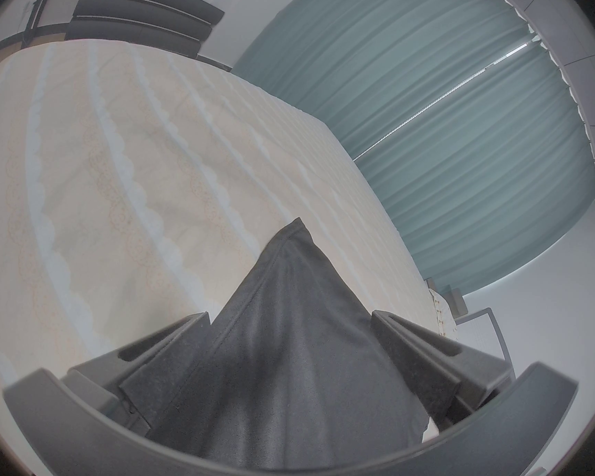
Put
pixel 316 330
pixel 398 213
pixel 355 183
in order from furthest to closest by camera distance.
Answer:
pixel 398 213
pixel 355 183
pixel 316 330

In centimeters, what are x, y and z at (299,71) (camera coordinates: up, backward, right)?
(148.1, -122.2, 2.7)

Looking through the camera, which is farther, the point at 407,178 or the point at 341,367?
the point at 407,178

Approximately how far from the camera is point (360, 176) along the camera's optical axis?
1.016m

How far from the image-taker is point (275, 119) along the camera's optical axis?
41.8 centimetres

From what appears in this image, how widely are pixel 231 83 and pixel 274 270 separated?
0.470 metres

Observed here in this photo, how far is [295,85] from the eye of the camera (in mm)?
1290

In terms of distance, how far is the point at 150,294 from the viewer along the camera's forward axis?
0.318 ft

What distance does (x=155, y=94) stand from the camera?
153 millimetres

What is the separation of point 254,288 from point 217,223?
0.071m

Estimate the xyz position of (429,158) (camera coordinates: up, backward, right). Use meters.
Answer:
(0.597, -1.115, 1.017)

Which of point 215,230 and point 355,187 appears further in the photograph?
point 355,187

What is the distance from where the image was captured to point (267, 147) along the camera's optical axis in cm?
30.3

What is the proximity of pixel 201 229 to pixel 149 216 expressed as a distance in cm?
4.6

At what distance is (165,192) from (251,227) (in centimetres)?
9.4

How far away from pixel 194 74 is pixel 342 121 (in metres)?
1.338

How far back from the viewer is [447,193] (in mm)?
1153

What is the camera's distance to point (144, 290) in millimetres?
95

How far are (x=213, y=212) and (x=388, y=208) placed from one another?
152.0cm

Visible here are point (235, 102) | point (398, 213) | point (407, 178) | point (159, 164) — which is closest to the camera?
point (159, 164)

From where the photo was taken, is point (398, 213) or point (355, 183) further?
point (398, 213)

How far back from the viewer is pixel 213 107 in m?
0.237

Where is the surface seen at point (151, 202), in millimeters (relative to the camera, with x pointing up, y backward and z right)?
(28, -119, -120)
